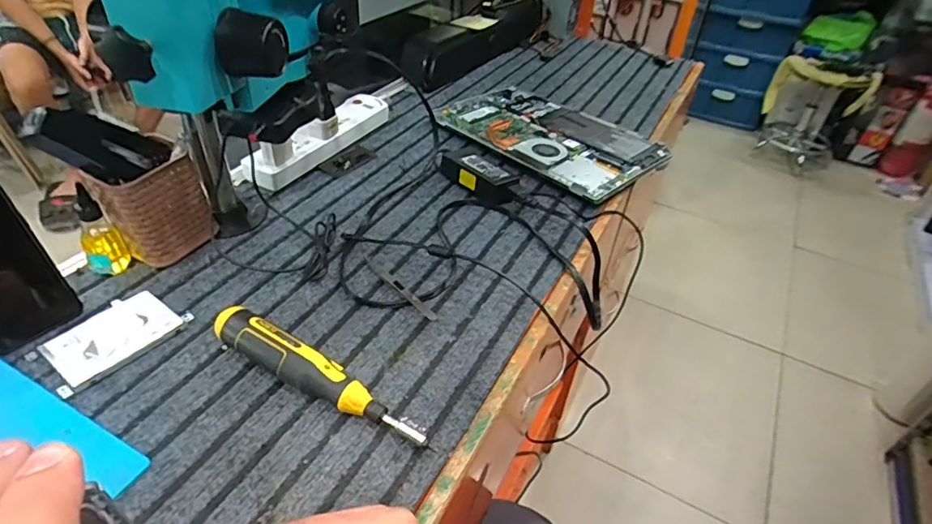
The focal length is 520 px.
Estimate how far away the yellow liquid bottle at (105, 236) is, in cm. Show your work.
Edge pixels: (77, 185), (117, 275)
Real size across the line of sight ≈ 9.9 cm
Size in pixels = √((117 − 77)² + (275 − 185)²) = 98 px
Distance from the camera = focal length × real size / size in pixels = 520 × 9.9 / 98 = 52.5 cm
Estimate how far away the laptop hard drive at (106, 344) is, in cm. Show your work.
Edge pixels: (58, 394), (191, 314)
Real size across the line of sight ≈ 14.3 cm
Size in pixels = √((191 − 58)² + (394 − 314)²) = 155 px
Distance from the camera = focal length × real size / size in pixels = 520 × 14.3 / 155 = 48.0 cm
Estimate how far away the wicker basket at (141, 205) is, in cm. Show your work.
Edge pixels: (80, 173), (213, 237)
Real size across the line of sight ≈ 15.5 cm
Size in pixels = √((213 − 80)² + (237 − 173)²) = 148 px
Distance from the camera = focal length × real size / size in pixels = 520 × 15.5 / 148 = 54.5 cm
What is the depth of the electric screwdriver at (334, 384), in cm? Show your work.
Edge pixels: (215, 315), (428, 443)
Real size across the line of sight ≈ 21.1 cm
Size in pixels = √((428 − 215)² + (443 − 315)²) = 249 px
Distance from the camera = focal length × real size / size in pixels = 520 × 21.1 / 249 = 44.1 cm
